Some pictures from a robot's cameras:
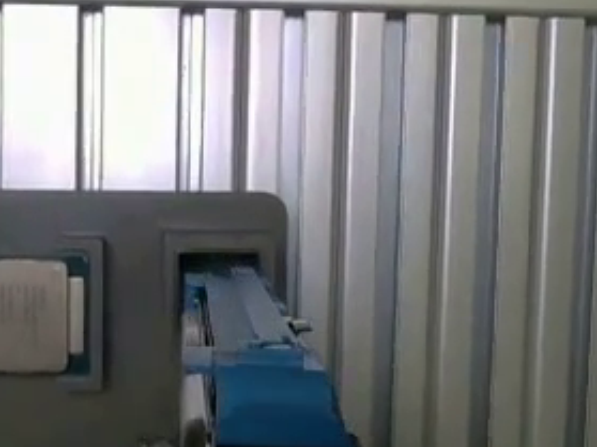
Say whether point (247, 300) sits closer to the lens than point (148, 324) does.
Yes.

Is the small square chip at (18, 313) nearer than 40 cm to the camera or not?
Yes.

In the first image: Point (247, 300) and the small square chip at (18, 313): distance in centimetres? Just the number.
12.9

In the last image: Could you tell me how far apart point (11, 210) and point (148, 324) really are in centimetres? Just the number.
6.8

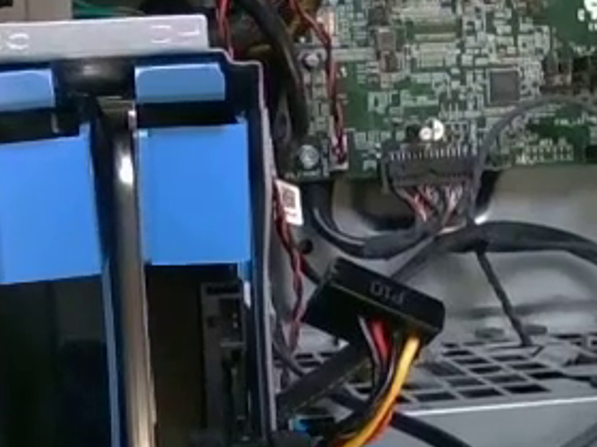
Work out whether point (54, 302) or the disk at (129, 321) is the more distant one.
point (54, 302)

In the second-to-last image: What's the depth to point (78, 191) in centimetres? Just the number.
31.8

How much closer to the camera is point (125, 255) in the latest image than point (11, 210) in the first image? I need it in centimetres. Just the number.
14.7

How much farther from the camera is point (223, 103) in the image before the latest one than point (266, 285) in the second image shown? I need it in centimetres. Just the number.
16.1

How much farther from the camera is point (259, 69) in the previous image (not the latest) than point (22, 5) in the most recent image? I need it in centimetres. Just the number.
13.1

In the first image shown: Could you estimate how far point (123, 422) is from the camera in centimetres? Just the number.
32.3

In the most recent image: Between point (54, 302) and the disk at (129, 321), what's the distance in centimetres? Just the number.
14.7

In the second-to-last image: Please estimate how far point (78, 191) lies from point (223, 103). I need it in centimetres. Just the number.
6.6

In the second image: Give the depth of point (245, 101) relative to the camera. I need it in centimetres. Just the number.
16.3

